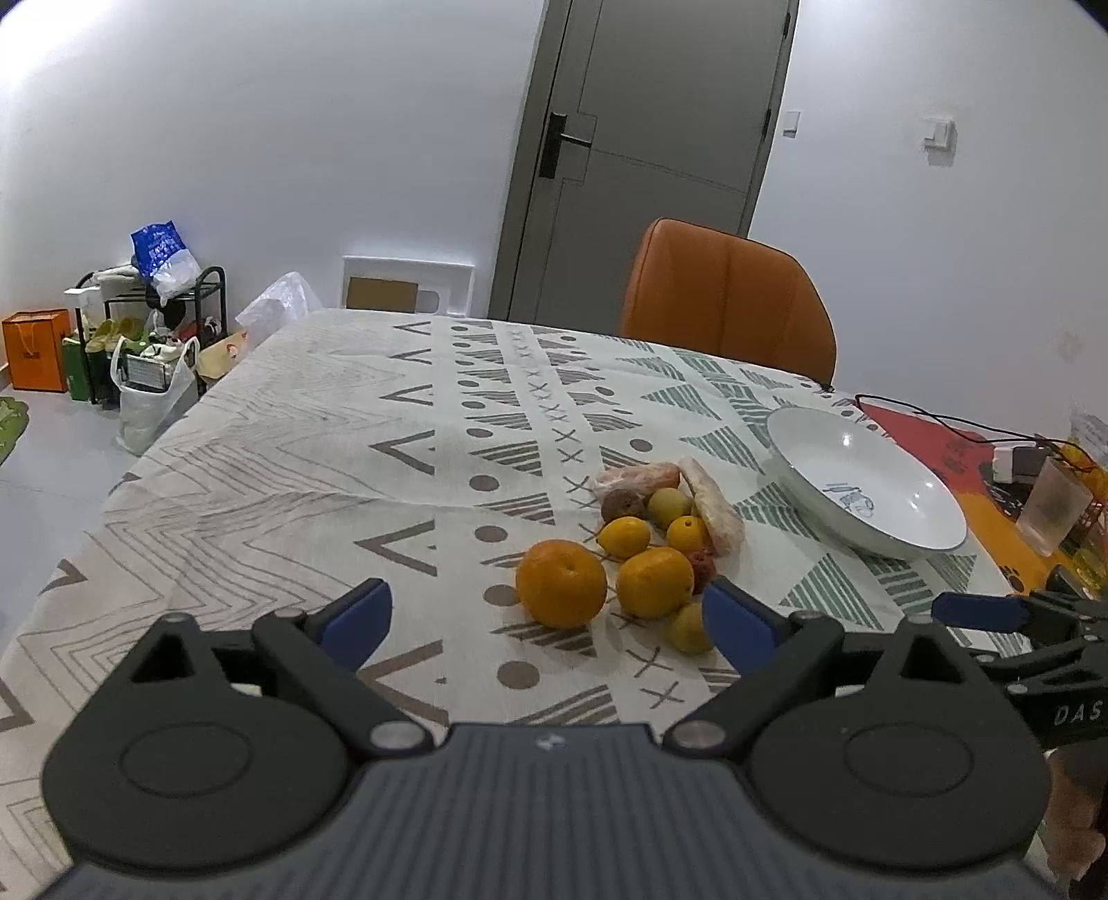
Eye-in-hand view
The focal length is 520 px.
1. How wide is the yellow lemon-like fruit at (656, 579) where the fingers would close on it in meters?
0.038
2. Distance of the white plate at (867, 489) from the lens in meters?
0.403
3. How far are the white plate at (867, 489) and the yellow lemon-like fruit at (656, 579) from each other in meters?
0.295
